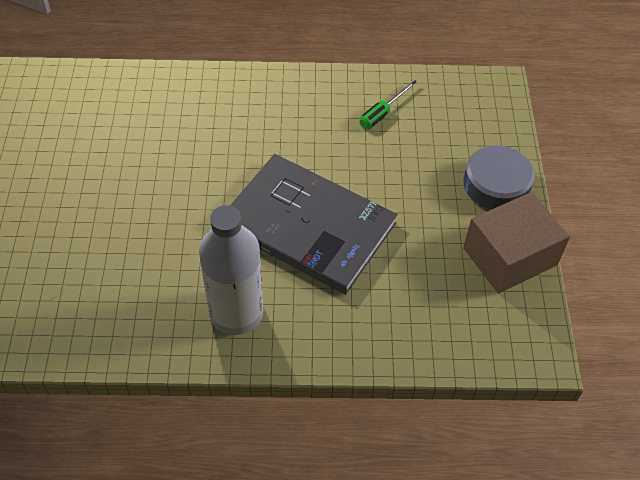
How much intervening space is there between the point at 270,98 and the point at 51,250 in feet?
1.181

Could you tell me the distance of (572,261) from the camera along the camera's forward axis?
1858mm

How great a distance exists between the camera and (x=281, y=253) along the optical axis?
104.0cm

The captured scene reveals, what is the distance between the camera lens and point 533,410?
65.44 inches

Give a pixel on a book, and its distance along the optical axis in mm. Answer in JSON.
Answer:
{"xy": [313, 222], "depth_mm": 1064}

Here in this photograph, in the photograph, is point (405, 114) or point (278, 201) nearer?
point (278, 201)

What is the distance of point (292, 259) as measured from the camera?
1035mm

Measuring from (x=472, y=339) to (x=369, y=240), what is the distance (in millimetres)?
168

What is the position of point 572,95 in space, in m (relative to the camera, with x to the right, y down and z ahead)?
(0.613, -0.351, 2.135)

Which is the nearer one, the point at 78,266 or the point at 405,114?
the point at 78,266

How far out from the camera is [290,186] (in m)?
1.095

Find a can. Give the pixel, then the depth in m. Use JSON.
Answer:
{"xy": [497, 176], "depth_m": 1.089}

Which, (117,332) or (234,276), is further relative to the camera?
(117,332)

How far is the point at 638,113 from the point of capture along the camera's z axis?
6.909ft

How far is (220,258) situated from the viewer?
88.2 centimetres

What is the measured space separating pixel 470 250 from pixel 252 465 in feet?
2.403

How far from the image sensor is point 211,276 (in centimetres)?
90.3

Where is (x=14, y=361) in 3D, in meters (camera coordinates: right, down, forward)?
(-0.337, 0.134, 0.970)

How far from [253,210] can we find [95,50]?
1.292m
